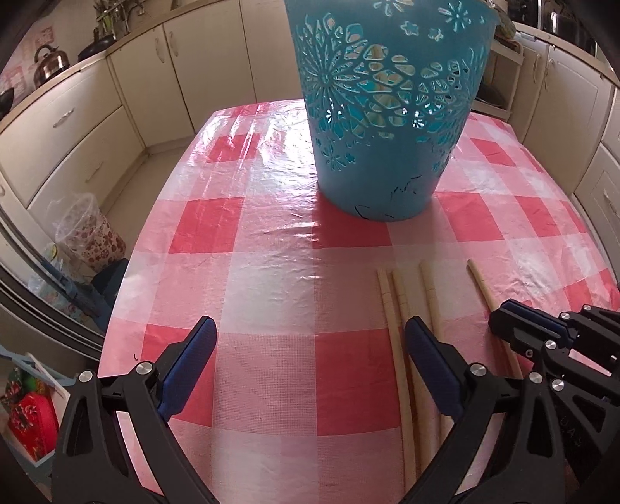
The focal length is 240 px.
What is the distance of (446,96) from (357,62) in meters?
0.05

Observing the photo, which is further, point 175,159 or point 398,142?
point 175,159

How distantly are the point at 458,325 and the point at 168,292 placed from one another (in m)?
0.19

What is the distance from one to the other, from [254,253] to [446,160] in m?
0.14

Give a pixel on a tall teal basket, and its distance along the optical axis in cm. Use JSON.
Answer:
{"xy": [388, 116], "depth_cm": 9.7}

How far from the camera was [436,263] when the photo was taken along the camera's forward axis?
144 millimetres

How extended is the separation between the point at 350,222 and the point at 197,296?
0.12 meters

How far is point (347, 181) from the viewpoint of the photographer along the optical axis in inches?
5.86

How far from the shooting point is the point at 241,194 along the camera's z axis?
19.0cm

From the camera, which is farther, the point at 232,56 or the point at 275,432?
the point at 232,56

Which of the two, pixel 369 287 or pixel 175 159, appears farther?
pixel 175 159

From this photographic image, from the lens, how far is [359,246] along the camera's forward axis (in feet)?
0.51

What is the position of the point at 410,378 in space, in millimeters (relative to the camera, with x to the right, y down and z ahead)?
(53, 66, 104)

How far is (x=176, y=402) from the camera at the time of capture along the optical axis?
0.06m

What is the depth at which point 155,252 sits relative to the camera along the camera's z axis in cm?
15.8

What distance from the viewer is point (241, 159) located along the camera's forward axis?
0.725 feet

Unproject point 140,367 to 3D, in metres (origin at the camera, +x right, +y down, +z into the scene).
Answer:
(-0.061, 0.042, 0.063)

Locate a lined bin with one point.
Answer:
[85, 229]

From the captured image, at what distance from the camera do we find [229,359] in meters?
0.12
